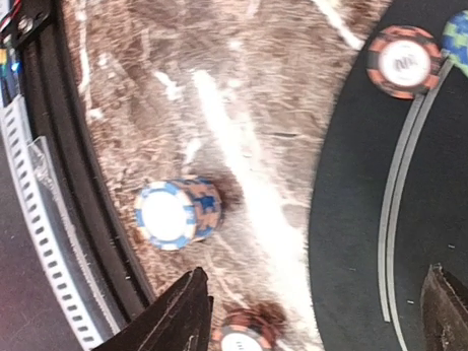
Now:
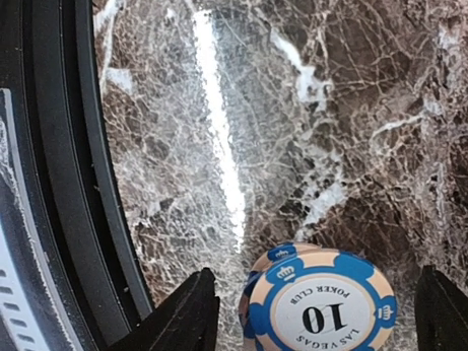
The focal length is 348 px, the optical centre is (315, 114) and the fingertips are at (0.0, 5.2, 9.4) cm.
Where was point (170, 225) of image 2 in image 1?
[129, 183]
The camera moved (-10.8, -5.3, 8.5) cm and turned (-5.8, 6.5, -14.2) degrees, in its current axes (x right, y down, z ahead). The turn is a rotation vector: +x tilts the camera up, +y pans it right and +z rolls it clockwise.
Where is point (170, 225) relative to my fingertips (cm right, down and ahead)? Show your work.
In image 1: (129, 183)
Lens distortion: large, but it has little effect on this depth
Corrected for the turn = (129, 183) rotated by (5.8, -6.5, 14.2) degrees = (69, 95)
Shift in y = 95 − 225 = -130 px
Pixels from centre = 95 − 114 = -19 px
Depth = (focal length × move down − pixels from centre × move ahead) ÷ shift = (348 × (-5.3) − (-19) × 8.5) ÷ (-130) = (-1844.4 − (-161.5)) ÷ (-130) = -1682.9 ÷ (-130) = 12.9 cm
Right of the camera ≈ -6.0 cm
Down from the camera ≈ 4.6 cm
From the fingertips = (right, down, depth) − fingertips = (-6.0, 4.6, 12.9) − (0.0, 5.2, 9.4) = (-6.0, -0.6, 3.5) cm
Would closing now pinch that exact spot? no
